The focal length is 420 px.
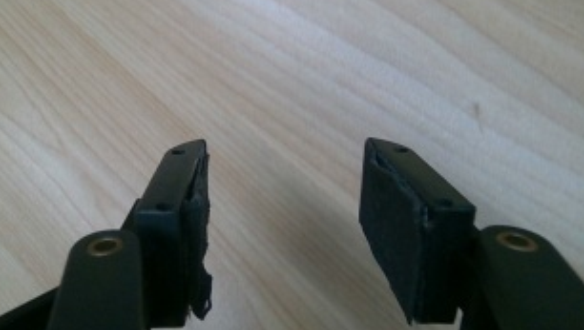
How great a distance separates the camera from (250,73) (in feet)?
0.481

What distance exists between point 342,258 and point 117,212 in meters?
0.077

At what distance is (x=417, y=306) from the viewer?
0.254ft

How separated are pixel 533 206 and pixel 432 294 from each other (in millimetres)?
77

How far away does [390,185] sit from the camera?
0.085 meters

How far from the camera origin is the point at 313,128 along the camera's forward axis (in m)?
0.142

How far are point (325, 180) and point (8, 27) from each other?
14.1 cm

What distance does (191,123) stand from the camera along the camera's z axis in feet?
0.473

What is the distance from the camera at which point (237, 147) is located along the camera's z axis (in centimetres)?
14.2

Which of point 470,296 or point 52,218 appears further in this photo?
point 52,218

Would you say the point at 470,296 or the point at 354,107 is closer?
the point at 470,296

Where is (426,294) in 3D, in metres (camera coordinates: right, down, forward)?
(0.023, 0.023, 0.076)

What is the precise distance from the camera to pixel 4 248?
0.138 meters

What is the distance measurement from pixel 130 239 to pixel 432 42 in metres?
0.121

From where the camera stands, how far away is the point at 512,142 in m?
0.138

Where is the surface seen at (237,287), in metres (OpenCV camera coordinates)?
(-0.018, 0.039, 0.133)

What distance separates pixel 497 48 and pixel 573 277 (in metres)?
0.102

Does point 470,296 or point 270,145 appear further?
point 270,145

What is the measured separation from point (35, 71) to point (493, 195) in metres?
0.169

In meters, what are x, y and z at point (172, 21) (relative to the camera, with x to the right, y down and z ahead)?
(-0.046, -0.055, 0.152)

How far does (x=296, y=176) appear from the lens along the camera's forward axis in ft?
0.456
